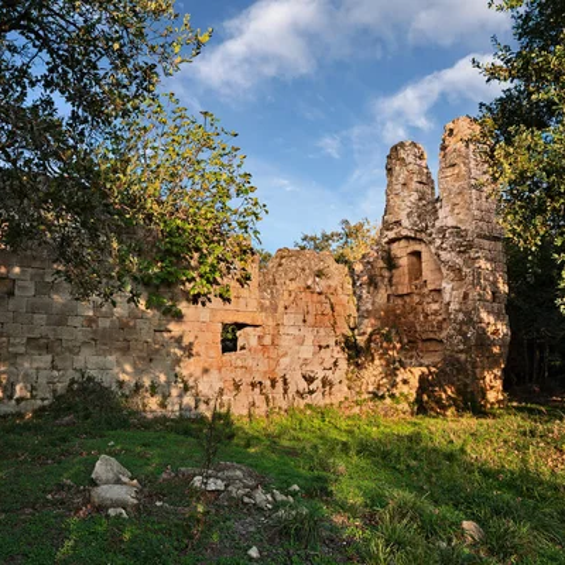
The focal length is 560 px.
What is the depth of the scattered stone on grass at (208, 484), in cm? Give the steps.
Endpoints: (190, 481), (226, 486)
Physical span ≈ 39.5 cm
Span in the image = √((226 − 190)² + (486 − 481)²) = 36 px
Distance = focal length × physical span ÷ span in the image = 560 × 39.5 ÷ 36 = 614.4 cm
